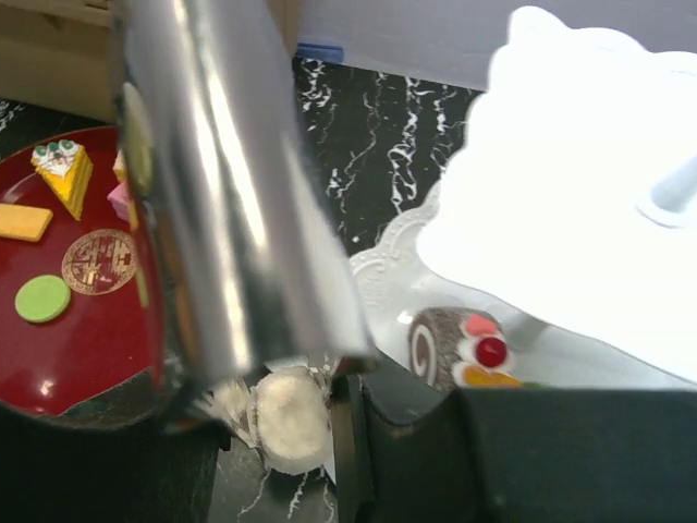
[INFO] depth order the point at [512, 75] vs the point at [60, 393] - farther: The point at [60, 393].
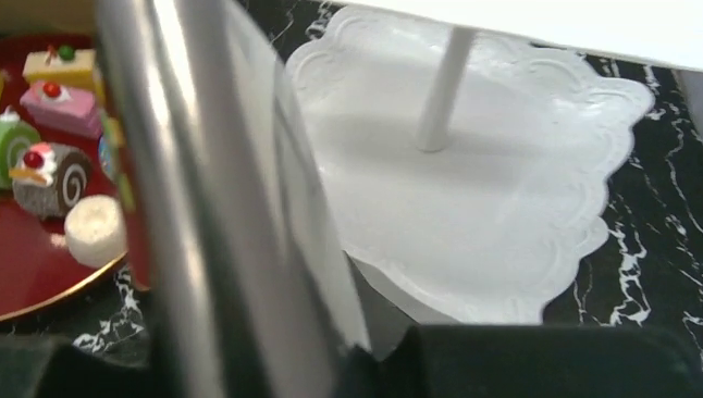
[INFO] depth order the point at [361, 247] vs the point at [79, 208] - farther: The point at [79, 208].
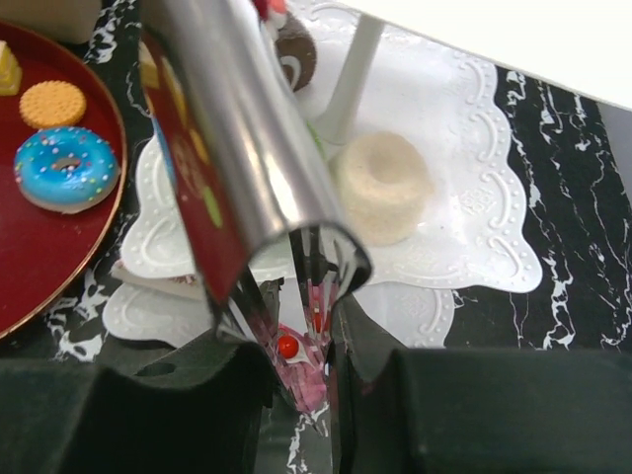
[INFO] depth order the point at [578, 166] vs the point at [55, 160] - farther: The point at [578, 166].
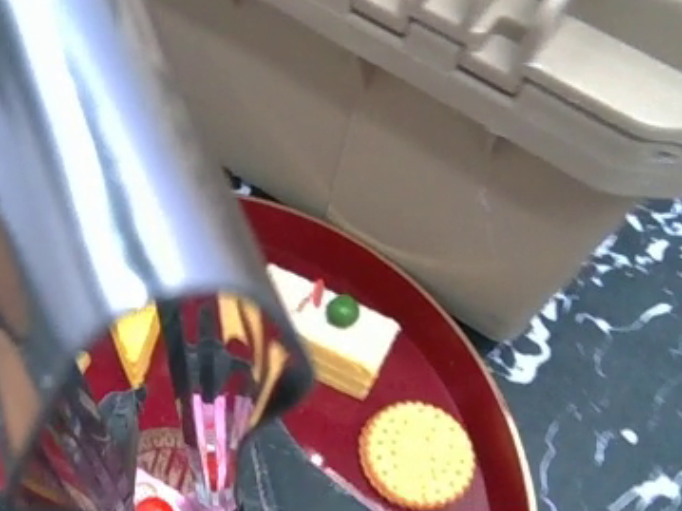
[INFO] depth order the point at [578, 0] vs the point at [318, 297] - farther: The point at [318, 297].
